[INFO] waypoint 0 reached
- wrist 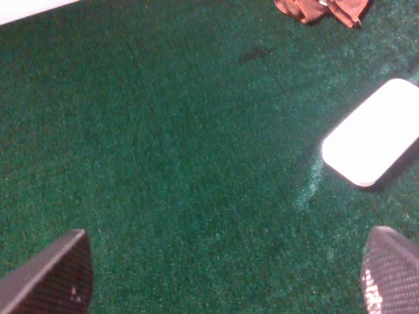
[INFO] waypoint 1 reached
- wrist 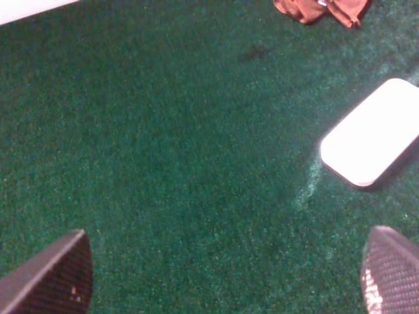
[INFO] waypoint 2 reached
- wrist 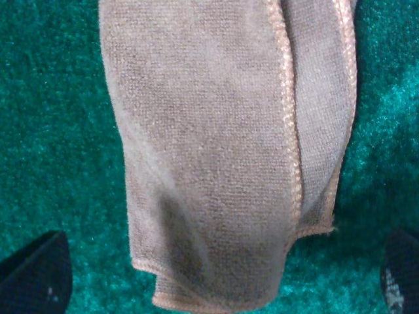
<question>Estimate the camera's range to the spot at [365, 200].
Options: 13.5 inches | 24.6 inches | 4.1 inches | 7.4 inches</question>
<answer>7.4 inches</answer>
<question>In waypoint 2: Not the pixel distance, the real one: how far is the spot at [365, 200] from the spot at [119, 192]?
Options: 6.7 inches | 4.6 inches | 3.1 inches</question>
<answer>4.6 inches</answer>
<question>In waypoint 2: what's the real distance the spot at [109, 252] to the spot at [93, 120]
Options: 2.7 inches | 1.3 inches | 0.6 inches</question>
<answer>2.7 inches</answer>
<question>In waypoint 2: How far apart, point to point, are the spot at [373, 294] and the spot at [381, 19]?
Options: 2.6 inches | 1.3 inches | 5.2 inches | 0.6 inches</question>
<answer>5.2 inches</answer>
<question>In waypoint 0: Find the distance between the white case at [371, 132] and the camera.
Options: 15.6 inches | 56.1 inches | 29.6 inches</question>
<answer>15.6 inches</answer>
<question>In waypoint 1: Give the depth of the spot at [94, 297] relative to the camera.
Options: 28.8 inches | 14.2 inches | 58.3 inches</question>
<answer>14.2 inches</answer>
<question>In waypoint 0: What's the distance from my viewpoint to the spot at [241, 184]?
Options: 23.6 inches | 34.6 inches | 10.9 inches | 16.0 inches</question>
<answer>16.0 inches</answer>
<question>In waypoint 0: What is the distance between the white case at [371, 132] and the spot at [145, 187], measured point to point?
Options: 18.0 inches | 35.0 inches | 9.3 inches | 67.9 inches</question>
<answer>9.3 inches</answer>
